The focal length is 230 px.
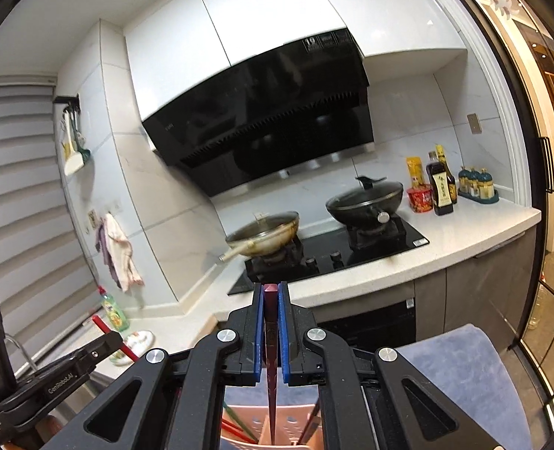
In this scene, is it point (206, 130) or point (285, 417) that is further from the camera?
point (206, 130)

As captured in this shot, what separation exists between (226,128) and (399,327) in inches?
37.98

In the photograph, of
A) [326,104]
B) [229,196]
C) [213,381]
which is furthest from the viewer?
[229,196]

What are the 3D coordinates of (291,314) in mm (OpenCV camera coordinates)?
(6, 37, 89)

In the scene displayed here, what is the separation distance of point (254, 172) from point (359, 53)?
2.375 ft

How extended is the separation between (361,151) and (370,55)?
0.49 meters

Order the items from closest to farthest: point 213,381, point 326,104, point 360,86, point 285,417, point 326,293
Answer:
point 213,381 < point 285,417 < point 326,293 < point 360,86 < point 326,104

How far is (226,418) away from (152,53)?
1.26 metres

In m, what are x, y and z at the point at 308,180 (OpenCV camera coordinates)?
(0.162, -0.224, 1.149)

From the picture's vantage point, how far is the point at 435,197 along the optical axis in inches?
31.34

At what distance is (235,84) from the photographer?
0.71 metres

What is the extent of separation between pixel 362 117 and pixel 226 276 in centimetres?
95.2

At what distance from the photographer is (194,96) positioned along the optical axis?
2.405ft

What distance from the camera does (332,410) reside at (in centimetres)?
4.3

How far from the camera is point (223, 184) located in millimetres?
1140

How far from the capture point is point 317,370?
0.06 meters

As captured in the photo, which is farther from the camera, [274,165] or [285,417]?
[274,165]

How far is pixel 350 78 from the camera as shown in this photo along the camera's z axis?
67.3 cm

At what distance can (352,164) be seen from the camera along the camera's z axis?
3.556ft

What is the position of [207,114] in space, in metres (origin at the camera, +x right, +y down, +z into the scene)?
(-0.262, -0.427, 0.786)

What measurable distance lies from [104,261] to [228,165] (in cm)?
70.9

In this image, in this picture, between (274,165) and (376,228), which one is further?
(274,165)

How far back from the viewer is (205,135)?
844 millimetres
